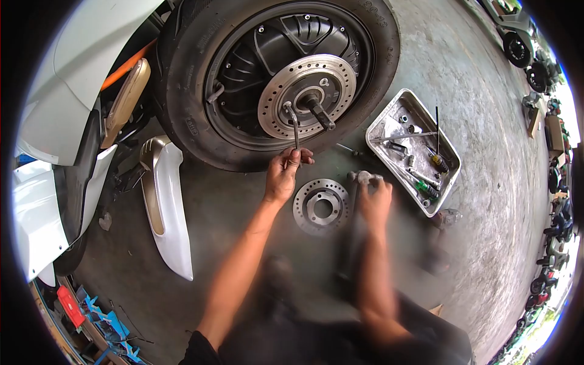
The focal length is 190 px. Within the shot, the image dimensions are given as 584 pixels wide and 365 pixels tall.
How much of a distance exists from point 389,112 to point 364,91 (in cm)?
24.9

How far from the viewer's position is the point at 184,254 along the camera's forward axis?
20.33 inches

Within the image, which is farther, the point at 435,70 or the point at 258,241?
the point at 435,70

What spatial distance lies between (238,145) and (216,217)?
0.975ft

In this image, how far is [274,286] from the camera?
48.6 cm

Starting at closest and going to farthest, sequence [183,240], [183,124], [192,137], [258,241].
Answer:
[183,124] < [192,137] < [258,241] < [183,240]

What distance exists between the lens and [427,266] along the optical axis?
23.20 inches

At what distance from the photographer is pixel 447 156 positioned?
56.3cm

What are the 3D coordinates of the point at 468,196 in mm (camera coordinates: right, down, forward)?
(768, 33, 588)

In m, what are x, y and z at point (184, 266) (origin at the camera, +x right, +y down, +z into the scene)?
(-0.405, 0.271, 0.527)

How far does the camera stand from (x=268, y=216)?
0.350m

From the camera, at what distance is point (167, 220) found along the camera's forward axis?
476 millimetres

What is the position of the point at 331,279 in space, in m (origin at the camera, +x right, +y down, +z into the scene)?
(0.103, 0.292, 0.553)

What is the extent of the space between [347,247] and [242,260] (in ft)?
1.203

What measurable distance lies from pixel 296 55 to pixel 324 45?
0.050 meters

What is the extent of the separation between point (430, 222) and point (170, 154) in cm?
92.8

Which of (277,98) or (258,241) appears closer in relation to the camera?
(277,98)

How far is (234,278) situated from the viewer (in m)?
0.304

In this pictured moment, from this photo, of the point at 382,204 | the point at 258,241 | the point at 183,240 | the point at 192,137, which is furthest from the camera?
the point at 183,240

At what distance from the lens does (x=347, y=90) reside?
284 mm

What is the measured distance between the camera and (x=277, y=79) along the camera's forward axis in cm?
21.2

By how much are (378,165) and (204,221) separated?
0.581 metres

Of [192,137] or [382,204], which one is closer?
[192,137]
